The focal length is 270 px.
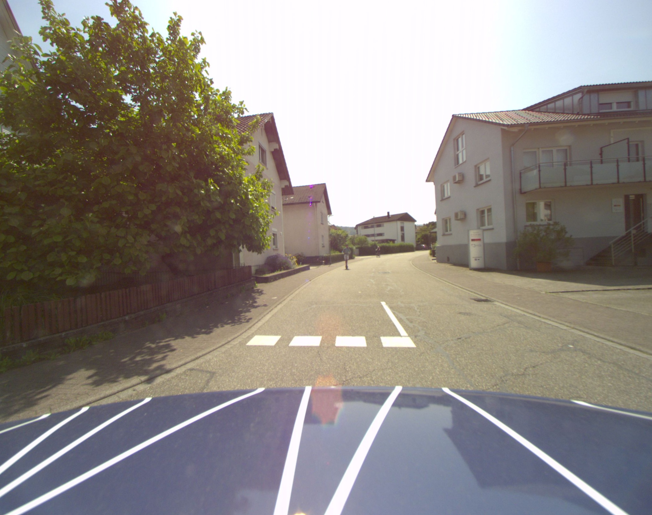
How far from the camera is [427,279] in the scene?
13917 millimetres

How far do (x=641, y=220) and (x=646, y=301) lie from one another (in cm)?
1090

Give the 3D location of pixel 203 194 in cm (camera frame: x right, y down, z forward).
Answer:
(-302, -154, 627)

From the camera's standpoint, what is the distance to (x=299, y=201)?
27.6 metres

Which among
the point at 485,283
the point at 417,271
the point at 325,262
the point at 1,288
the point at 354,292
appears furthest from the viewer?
the point at 325,262

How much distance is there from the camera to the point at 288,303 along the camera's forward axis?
8571 mm

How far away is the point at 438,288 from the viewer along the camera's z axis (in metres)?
11.1

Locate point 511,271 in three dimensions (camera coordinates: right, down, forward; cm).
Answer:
(954, 69, 1456)

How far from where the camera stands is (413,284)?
1246 cm

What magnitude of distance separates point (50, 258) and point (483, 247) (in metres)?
17.7

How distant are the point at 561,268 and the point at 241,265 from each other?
53.6 ft

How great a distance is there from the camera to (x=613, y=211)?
1470cm

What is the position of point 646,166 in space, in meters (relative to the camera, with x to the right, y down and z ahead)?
(14.75, -4.21, 13.33)

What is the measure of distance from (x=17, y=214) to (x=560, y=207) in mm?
20972

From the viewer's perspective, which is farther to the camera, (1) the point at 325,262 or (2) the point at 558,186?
(1) the point at 325,262

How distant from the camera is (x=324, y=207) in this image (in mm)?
34011

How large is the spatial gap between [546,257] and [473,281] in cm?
492

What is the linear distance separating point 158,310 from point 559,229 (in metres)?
15.9

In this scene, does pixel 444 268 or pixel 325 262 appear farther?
pixel 325 262

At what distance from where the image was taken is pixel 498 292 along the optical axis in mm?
9668

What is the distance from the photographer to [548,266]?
13166mm

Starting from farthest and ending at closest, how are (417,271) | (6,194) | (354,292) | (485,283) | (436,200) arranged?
(436,200) > (417,271) > (485,283) > (354,292) > (6,194)

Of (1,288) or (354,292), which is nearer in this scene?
(1,288)
